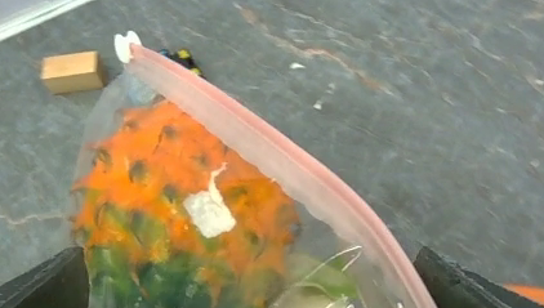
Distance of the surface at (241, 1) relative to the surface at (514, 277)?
About 13.7 in.
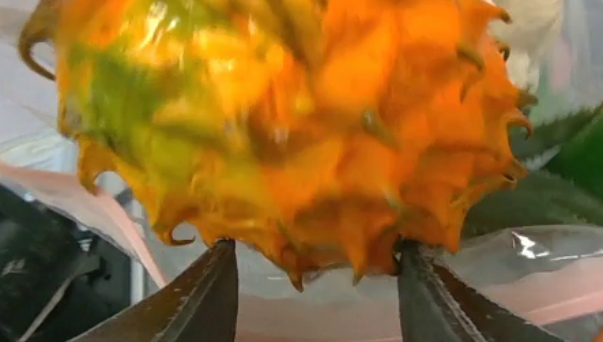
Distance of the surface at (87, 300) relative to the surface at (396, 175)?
About 14.3 in.
